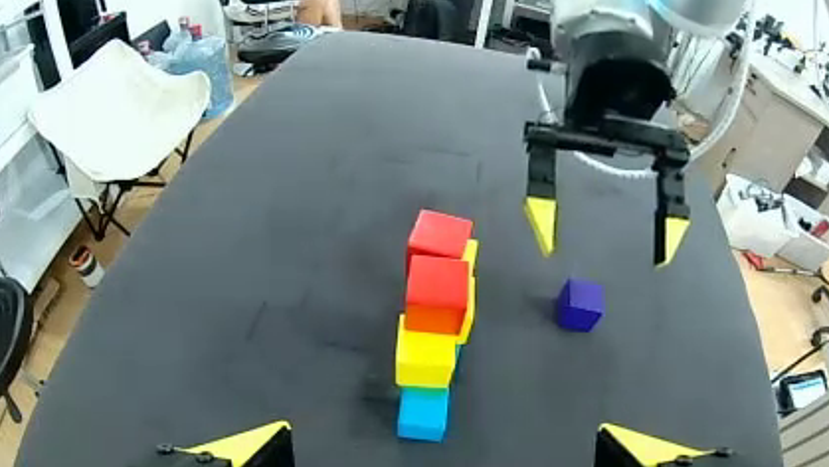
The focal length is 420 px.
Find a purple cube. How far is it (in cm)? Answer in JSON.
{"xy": [578, 307], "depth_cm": 32.3}
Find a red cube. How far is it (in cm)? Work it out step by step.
Position in the image: (438, 280)
Edges: (433, 331), (440, 258)
Apparent span = √((440 - 433)² + (331 - 258)²) = 73 px
Real span ≈ 3.8 cm
Depth = focal length · real span / apparent span = 420 · 3.8 / 73 = 21.9 cm
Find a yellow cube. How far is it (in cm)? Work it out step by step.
Position in the image: (426, 357)
Edges: (395, 350), (456, 357)
Apparent span = √((456 - 395)² + (357 - 350)²) = 61 px
Real span ≈ 3.2 cm
Depth = focal length · real span / apparent span = 420 · 3.2 / 61 = 22.0 cm
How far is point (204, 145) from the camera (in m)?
0.444
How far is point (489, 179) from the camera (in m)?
0.454
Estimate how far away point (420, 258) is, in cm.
21.9
